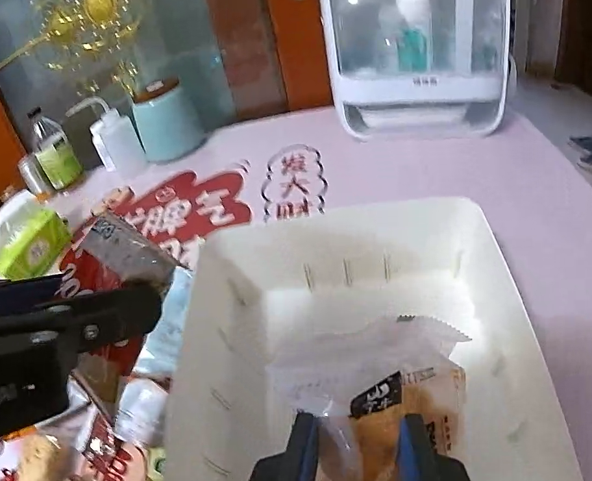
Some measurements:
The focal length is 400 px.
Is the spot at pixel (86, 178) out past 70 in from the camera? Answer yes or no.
no
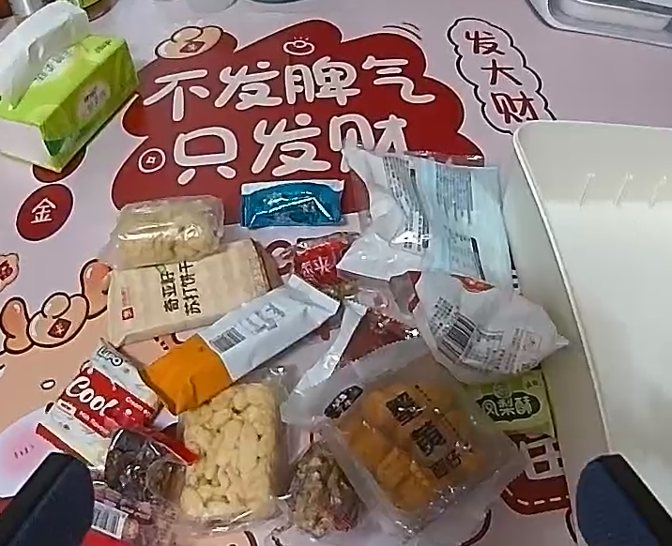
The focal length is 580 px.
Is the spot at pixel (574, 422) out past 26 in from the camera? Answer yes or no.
no
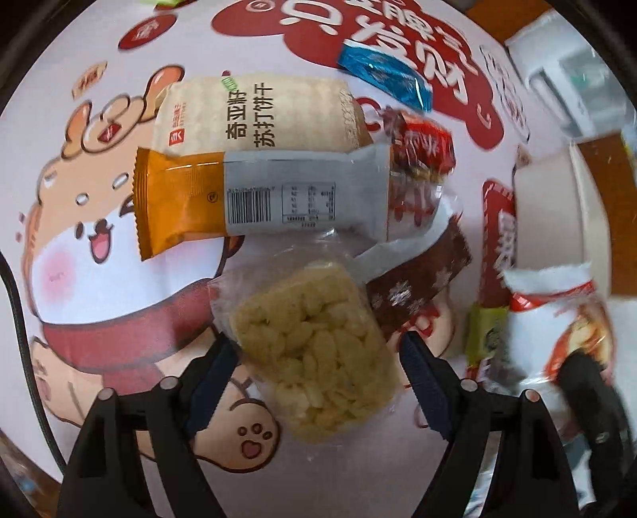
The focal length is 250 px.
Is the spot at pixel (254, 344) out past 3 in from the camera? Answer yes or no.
yes
